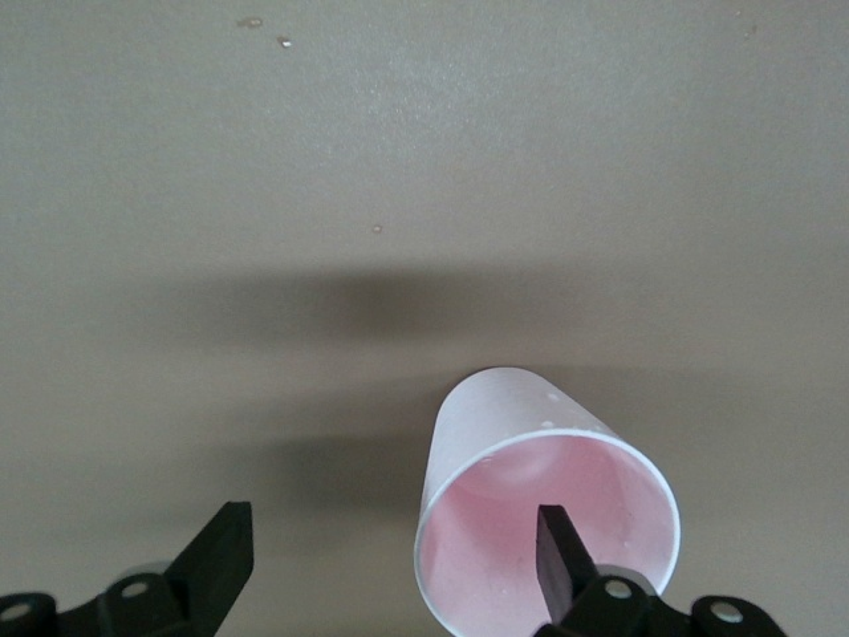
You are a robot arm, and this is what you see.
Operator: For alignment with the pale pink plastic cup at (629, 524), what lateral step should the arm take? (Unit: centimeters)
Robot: right: 7.5
